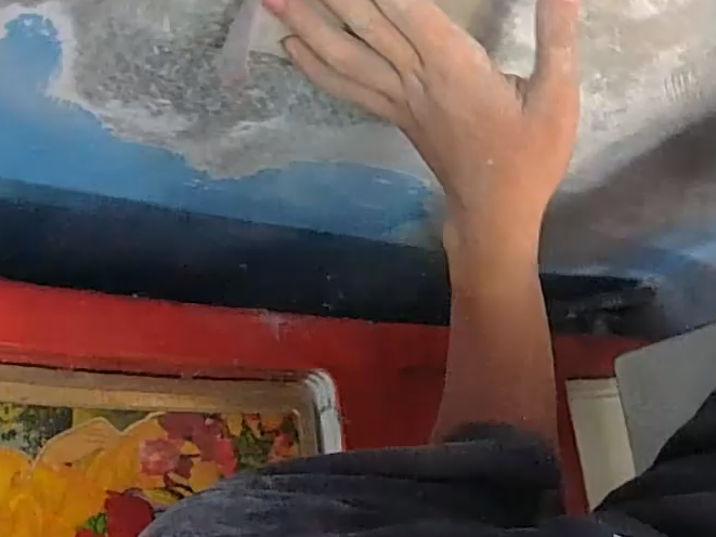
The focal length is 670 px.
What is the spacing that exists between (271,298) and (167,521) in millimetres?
395

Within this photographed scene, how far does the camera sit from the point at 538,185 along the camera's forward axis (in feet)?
1.016

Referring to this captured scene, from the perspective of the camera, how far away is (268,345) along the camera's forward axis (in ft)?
1.639

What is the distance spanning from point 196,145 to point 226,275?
0.193 meters

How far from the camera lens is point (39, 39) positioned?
293 mm

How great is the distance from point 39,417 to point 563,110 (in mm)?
339

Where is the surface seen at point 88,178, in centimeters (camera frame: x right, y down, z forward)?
(-18.8, -5.8, 43.0)

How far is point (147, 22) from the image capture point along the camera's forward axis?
11.70 inches

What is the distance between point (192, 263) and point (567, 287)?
1.502 ft

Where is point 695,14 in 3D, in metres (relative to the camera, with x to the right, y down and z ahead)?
(0.190, -0.149, 0.330)

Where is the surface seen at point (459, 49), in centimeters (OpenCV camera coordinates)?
(4.4, -10.0, 29.1)

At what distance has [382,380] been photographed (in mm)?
500

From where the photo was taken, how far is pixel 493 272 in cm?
33.7

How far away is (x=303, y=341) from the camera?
511mm

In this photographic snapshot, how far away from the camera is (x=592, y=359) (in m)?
0.736

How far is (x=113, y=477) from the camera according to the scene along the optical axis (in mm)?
382
